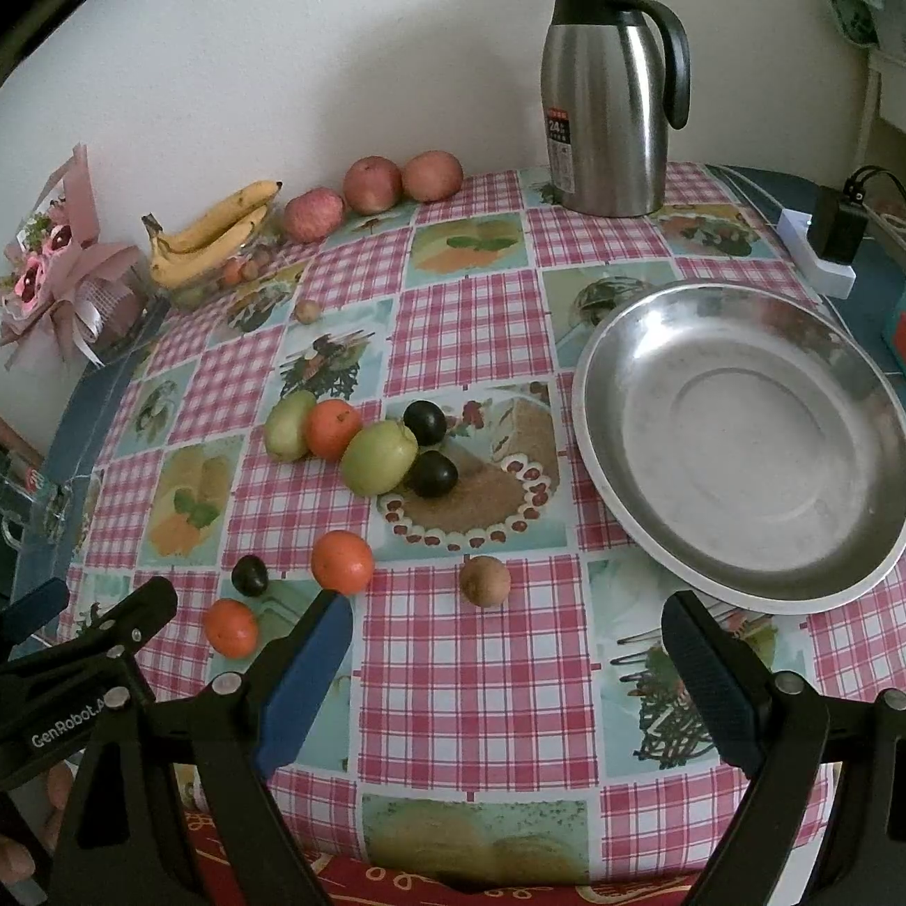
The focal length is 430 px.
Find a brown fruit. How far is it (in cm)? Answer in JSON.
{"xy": [484, 581], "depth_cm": 20.5}
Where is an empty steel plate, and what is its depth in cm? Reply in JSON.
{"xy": [743, 447], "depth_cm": 24.1}
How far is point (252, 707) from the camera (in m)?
0.06
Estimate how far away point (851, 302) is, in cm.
28.6
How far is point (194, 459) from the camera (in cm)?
31.2
